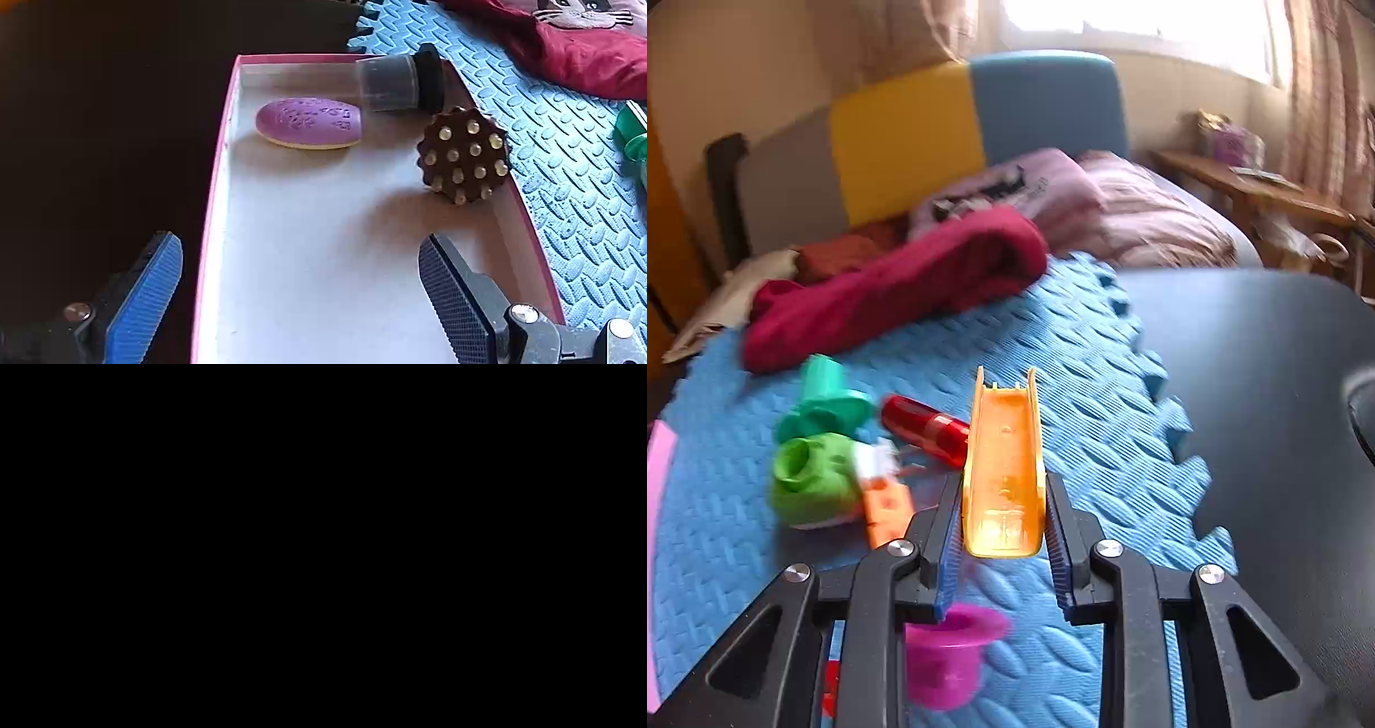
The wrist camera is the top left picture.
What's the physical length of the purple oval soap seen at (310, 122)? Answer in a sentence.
The physical length of the purple oval soap seen at (310, 122) comes to roughly 7.4 cm.
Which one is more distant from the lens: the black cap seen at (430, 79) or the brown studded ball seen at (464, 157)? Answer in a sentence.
Of the two, the black cap seen at (430, 79) and the brown studded ball seen at (464, 157), the farther is the black cap.
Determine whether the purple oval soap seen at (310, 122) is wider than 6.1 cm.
no
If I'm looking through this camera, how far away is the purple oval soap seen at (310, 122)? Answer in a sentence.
In this image, the depth of the purple oval soap seen at (310, 122) is roughly 25.1 cm.
